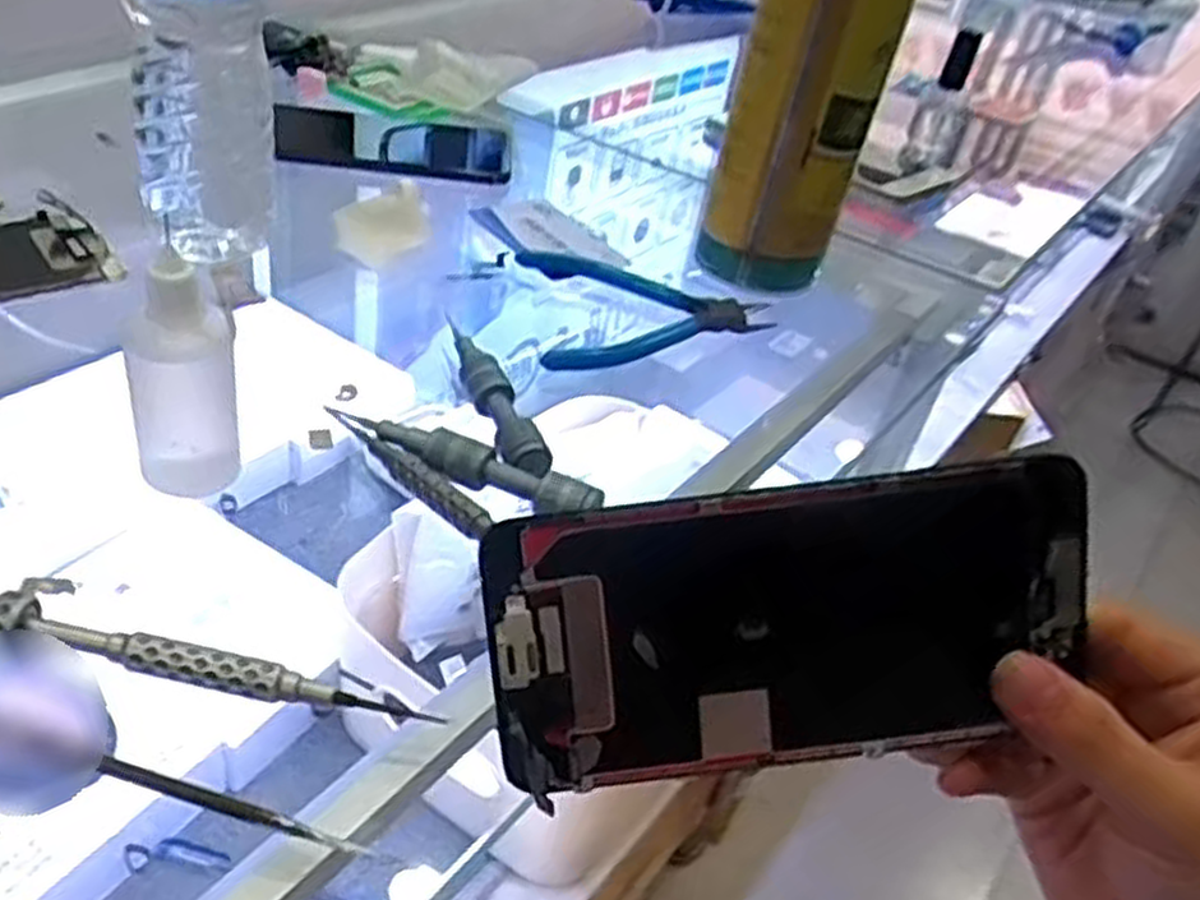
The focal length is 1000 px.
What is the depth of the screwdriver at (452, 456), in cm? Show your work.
Edges: (336, 412), (592, 509)
Real size parallel to the image plane ≈ 9.9 cm
Size in the image = √((592 − 336)² + (509 − 412)²) = 274 px
Distance = focal length × real size / size in the image = 1000 × 9.9 / 274 = 36.1 cm
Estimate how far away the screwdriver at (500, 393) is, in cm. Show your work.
Edges: (451, 325), (538, 477)
Real size parallel to the image plane ≈ 6.9 cm
Size in the image = √((538 − 451)² + (477 − 325)²) = 175 px
Distance = focal length × real size / size in the image = 1000 × 6.9 / 175 = 39.4 cm
